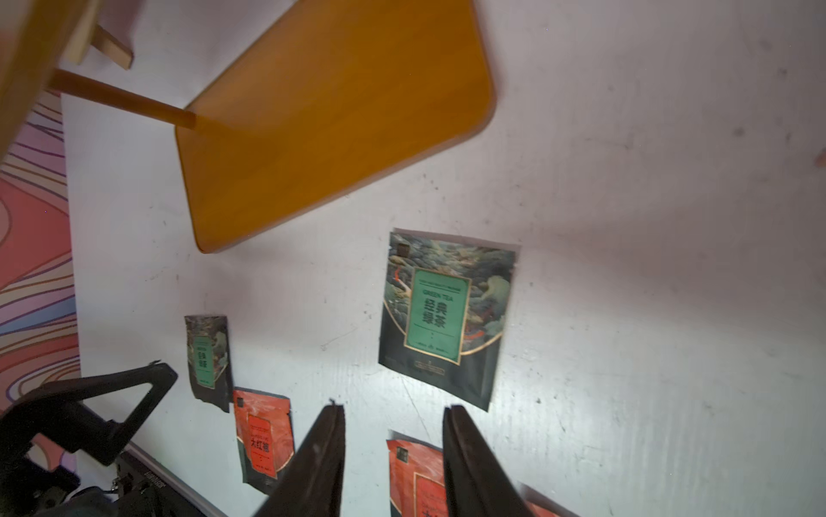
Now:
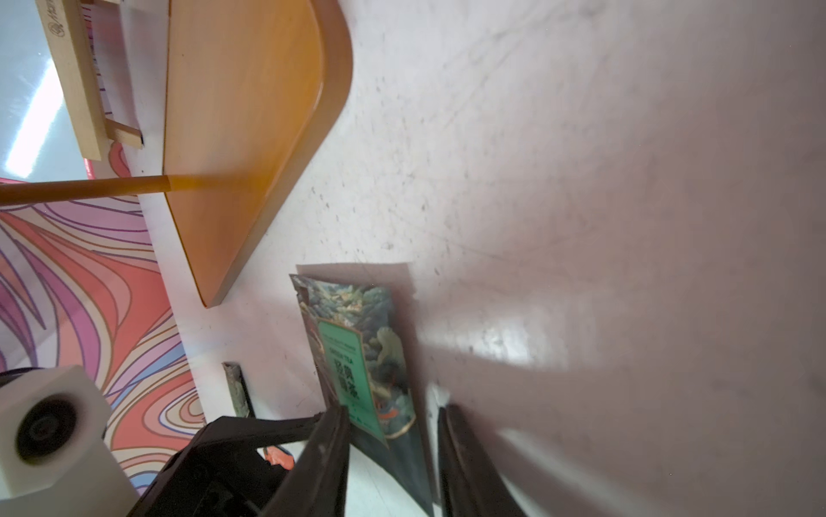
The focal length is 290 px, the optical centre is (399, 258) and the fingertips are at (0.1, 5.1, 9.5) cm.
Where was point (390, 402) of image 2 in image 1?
[479, 326]
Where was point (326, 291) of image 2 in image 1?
[442, 248]
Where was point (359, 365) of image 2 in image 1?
[460, 301]
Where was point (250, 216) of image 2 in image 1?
[341, 181]
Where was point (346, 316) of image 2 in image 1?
[454, 268]
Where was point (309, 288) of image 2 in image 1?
[414, 245]
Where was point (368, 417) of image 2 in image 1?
[447, 341]
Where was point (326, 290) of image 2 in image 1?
[443, 247]
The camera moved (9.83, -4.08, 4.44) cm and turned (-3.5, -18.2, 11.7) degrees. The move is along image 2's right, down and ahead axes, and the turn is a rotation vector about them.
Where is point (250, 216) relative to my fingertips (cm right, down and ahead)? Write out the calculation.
Same point in image 1: (341, 181)
Lens distortion: small
Corrected for the turn = (341, 181) rotated by (3.5, 18.2, -11.7) degrees = (417, 168)
Shift in x = 417 - 250 = 167 px
Pixels from centre = 417 - 399 = 18 px
Depth = (focal length * move right - pixels from centre * move ahead) / shift = (290 * 9.83 - 18 * 4.44) / 167 = (2850.7 - 79.92) / 167 = 2770.78 / 167 = 16.6 cm
Right of the camera: about -8.6 cm
Down from the camera: about -2.2 cm
Offset = (right, down, depth) - fingertips = (-8.6, -2.2, 16.6) - (0.1, 5.1, 9.5) = (-8.7, -7.3, 7.1) cm
Between the fingers? no
